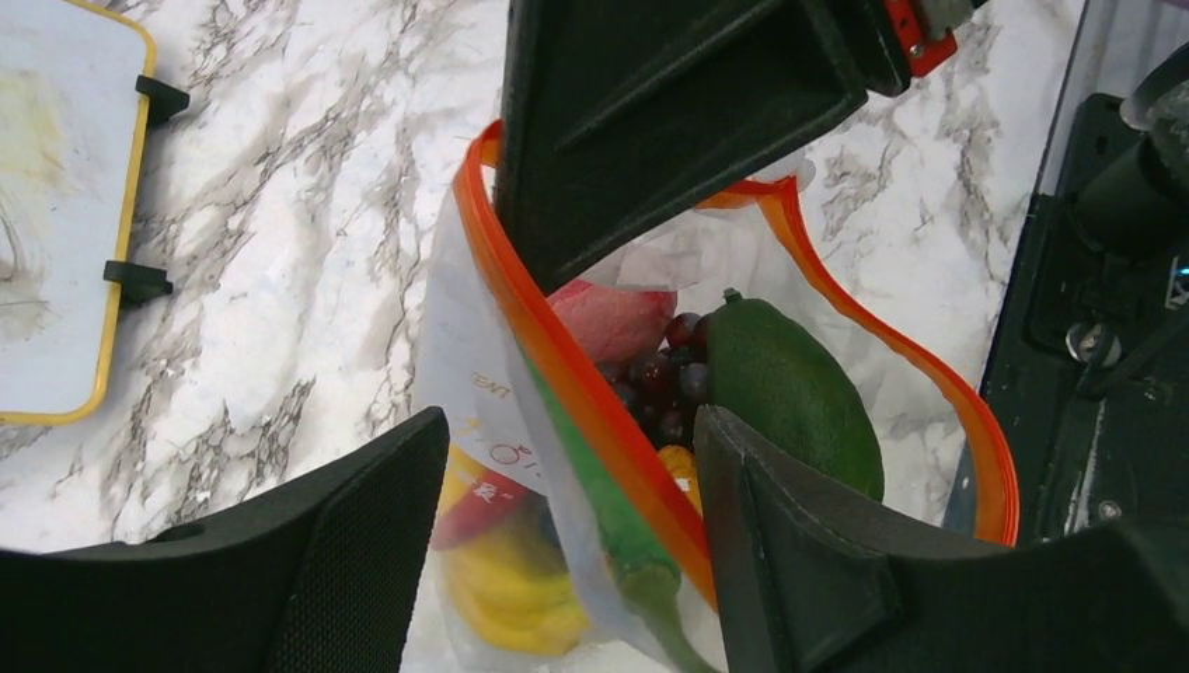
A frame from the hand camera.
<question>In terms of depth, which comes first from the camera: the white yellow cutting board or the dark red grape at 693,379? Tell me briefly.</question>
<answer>That's the dark red grape.</answer>
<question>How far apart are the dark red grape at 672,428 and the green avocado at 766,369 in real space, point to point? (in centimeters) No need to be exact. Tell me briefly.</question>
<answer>Around 5 centimetres.</answer>
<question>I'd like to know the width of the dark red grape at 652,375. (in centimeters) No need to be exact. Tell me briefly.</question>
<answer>About 2 centimetres.</answer>
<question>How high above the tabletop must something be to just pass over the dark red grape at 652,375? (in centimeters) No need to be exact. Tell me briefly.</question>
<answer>It reaches 12 centimetres.</answer>
